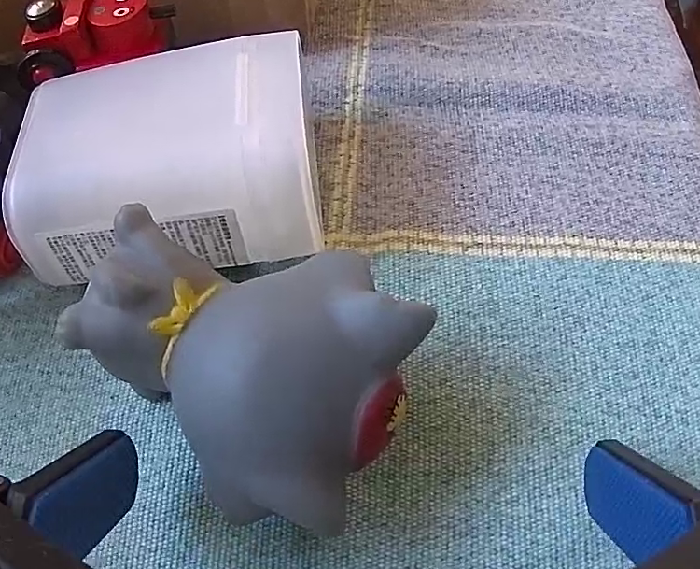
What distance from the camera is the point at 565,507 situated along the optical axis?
0.496 ft

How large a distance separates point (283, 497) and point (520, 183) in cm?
12.4

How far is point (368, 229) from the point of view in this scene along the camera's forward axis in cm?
20.0

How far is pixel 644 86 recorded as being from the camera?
0.225m

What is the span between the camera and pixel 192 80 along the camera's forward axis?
7.12 inches

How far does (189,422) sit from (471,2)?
0.676ft

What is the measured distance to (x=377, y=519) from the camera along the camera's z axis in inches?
6.04

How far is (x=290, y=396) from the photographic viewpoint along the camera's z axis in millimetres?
127

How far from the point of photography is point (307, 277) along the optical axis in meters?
0.135

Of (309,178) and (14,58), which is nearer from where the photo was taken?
(309,178)

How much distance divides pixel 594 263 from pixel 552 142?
4.8 cm

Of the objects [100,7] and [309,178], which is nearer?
[309,178]

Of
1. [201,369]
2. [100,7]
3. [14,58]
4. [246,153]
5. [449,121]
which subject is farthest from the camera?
[14,58]

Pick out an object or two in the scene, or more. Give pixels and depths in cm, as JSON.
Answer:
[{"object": "grey rubber animal", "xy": [285, 369], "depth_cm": 12.8}]

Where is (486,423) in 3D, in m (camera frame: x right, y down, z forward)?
(0.033, 0.034, 0.165)

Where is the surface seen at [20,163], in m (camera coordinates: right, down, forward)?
(-0.090, -0.033, 0.172)

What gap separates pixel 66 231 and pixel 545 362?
0.425ft

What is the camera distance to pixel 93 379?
179mm
